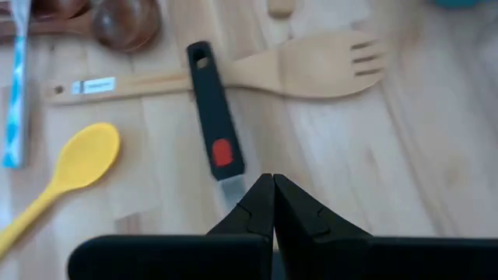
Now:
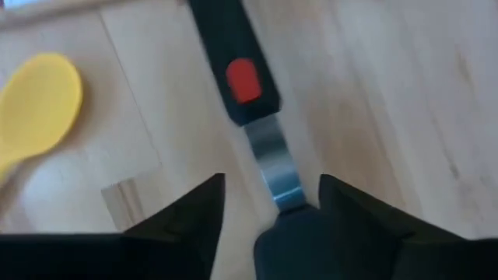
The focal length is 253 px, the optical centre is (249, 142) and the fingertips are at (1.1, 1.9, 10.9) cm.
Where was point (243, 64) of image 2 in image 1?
[223, 143]
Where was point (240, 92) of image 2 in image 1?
[219, 159]
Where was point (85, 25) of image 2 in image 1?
[129, 106]
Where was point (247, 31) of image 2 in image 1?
[228, 123]
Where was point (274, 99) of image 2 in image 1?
[240, 165]
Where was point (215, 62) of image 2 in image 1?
[207, 139]
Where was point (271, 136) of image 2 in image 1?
[238, 190]
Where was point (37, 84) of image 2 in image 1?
[91, 141]
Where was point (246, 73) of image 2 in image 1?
[224, 148]
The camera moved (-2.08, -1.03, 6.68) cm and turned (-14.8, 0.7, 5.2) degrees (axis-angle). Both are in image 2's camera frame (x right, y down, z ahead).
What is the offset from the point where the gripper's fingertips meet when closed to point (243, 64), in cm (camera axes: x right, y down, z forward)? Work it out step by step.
In image 1: (223, 143)
Lens distortion: small
Corrected for the turn = (223, 143) rotated by (14.8, -0.7, -5.2) degrees = (216, 79)
Disparity in x = 216 - 243 = -27 px
Pixels from centre = 216 - 249 = -33 px
Depth = (focal length * move right - pixels from centre * move ahead) / disparity = (253 * (-2.08) - (-33) * 6.68) / (-27) = (-526.24 - (-220.44)) / (-27) = -305.8 / (-27) = 11.3 cm
Right of the camera = (x - centre x) * depth / focal length = (243 - 249) * 11.3 / 253 = -0.3 cm
Down from the camera = (y - centre y) * depth / focal length = (64 - 142) * 11.3 / 253 = -3.5 cm
From the fingertips = (right, down, depth) - fingertips = (-0.3, -3.5, 11.3) - (1.1, 1.9, 10.9) = (-1.4, -5.4, 0.4) cm
Between the fingers? no
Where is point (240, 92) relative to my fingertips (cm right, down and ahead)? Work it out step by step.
In image 1: (219, 159)
Lens distortion: small
Corrected for the turn = (219, 159) rotated by (14.8, -0.7, -5.2) degrees = (214, 96)
Disparity in x = 214 - 240 = -26 px
Pixels from centre = 214 - 249 = -35 px
Depth = (focal length * move right - pixels from centre * move ahead) / disparity = (253 * (-2.08) - (-35) * 6.68) / (-26) = (-526.24 - (-233.8)) / (-26) = -292.44 / (-26) = 11.2 cm
Right of the camera = (x - centre x) * depth / focal length = (240 - 249) * 11.2 / 253 = -0.4 cm
Down from the camera = (y - centre y) * depth / focal length = (92 - 142) * 11.2 / 253 = -2.2 cm
From the fingertips = (right, down, depth) - fingertips = (-0.4, -2.2, 11.2) - (1.1, 1.9, 10.9) = (-1.5, -4.1, 0.3) cm
Between the fingers? no
